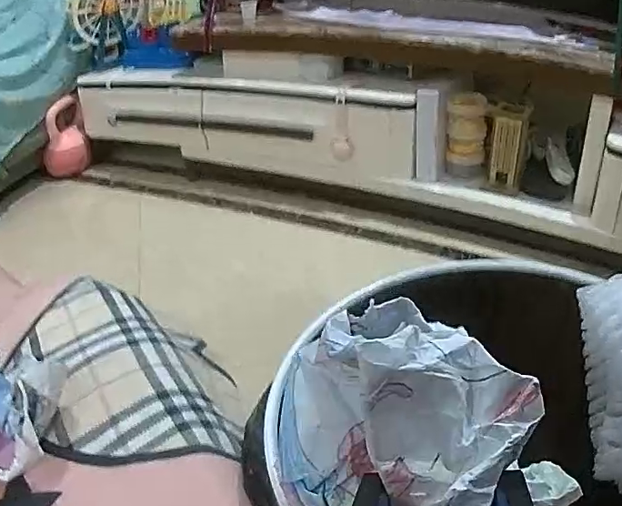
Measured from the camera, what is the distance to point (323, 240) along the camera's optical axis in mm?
1311

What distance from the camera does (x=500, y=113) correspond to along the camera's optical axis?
3.798ft

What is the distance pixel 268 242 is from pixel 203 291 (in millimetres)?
211

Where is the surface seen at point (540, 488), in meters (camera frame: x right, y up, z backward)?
(0.050, -0.052, -0.109)

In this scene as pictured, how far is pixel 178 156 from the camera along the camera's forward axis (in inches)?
64.80

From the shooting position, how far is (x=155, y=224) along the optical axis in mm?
1469

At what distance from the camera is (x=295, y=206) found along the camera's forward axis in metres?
1.436

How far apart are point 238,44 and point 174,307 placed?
0.672 metres

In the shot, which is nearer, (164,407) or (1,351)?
(164,407)

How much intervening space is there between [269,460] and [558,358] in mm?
175

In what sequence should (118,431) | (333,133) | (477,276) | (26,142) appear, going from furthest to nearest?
(26,142), (333,133), (477,276), (118,431)

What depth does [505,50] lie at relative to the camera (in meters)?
1.045

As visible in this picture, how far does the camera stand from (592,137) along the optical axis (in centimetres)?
105.2

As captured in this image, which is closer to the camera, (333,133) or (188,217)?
(333,133)

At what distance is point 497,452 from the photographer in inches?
4.01

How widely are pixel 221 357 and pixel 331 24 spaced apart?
0.800 m

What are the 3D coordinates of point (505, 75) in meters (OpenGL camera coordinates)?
(0.379, 0.379, -1.074)

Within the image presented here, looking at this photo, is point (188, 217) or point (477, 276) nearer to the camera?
point (477, 276)

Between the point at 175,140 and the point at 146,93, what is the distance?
0.557ft

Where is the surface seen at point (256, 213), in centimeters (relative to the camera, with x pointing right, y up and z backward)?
(-14.2, 10.4, -145.4)

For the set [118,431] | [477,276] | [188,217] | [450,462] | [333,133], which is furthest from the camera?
[188,217]

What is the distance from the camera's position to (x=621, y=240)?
103.6 centimetres

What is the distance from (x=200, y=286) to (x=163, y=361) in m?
0.959
